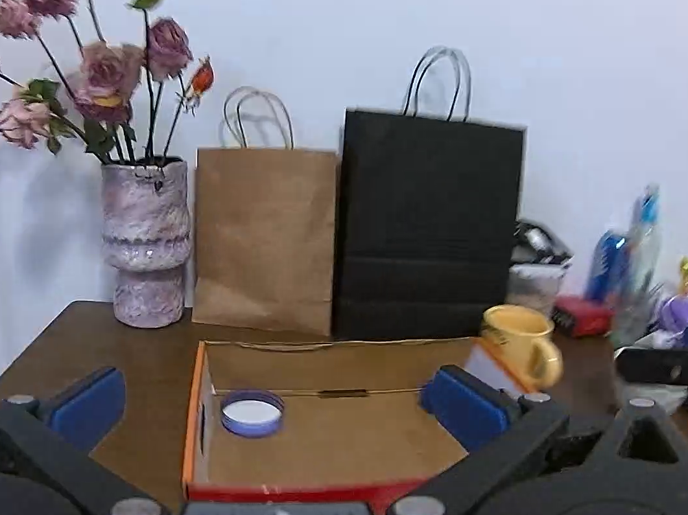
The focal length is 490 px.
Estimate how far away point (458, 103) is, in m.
0.709
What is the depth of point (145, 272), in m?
0.668
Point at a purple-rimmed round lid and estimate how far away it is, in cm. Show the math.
Pixel: (251, 413)
Edge pixels: (221, 413), (282, 413)
Span in the image = 282 − 221 = 61 px
Physical span ≈ 6.4 cm
Depth = focal length × physical span / span in the image = 490 × 6.4 / 61 = 51.4 cm
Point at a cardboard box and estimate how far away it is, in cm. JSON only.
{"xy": [355, 436], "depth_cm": 47.3}
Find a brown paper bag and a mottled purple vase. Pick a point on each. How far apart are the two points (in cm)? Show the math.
Brown paper bag: pixel (266, 206), depth ≈ 69.7 cm
Mottled purple vase: pixel (146, 235), depth ≈ 64.7 cm
Gap across the image ≈ 16.8 cm
Depth gap = 69.7 − 64.7 = 5.0 cm
Straight-line distance = √(gap across the image² + depth gap²) = √(16.8² + 5.0²) = 17.5 cm
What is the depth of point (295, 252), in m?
0.699
